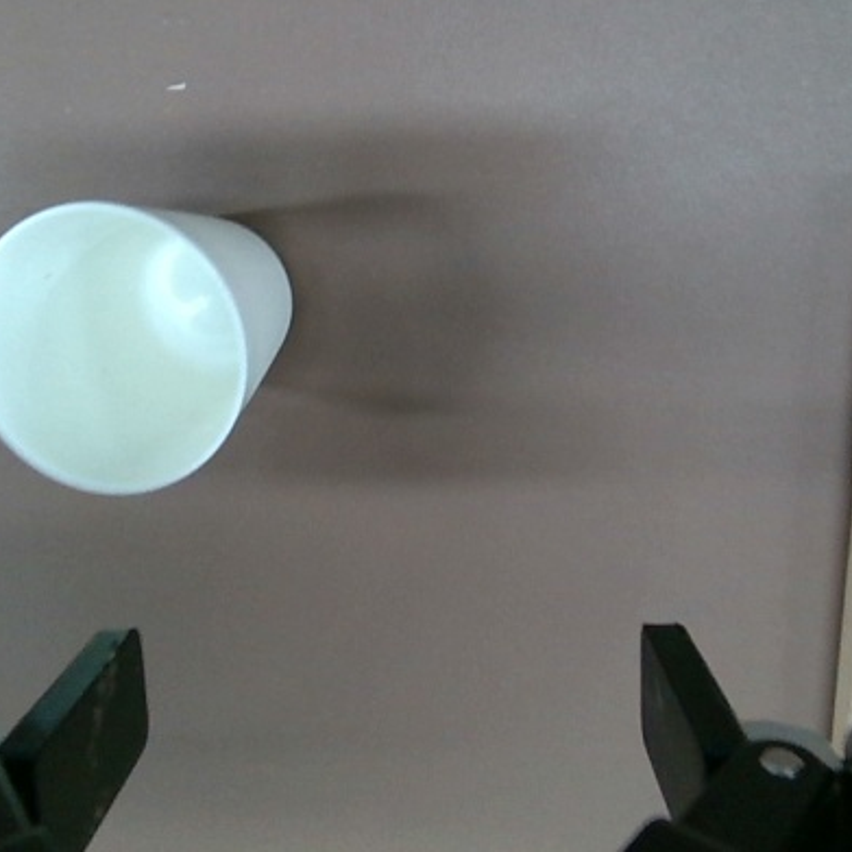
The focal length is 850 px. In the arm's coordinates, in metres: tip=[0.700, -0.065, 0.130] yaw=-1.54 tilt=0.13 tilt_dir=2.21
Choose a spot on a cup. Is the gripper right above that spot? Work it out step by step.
Cup: pixel (125, 327)
Where the gripper would land: (453, 430)
Gap right in the picture: about -0.109 m
Gap up in the picture: about 0.039 m
Picture right, in the arm's axes = (cos(yaw), sin(yaw)) = (cos(-1.54), sin(-1.54)) = (0.031, -1.000)
Picture up, in the arm's axes = (-sin(yaw), cos(yaw)) = (1.000, 0.031)
Move = gap right * picture right + gap up * picture up = -0.109 * (0.031, -1.000) + 0.039 * (1.000, 0.031) = (0.036, 0.110) m
Target = tip + move = (0.700, -0.065) + (0.036, 0.110) = (0.736, 0.045) m
Length of the move = sqrt(0.036^2 + 0.110^2) = 0.116 m
Lined up (within 0.02 m)? 0.116 >= 0.02, so no
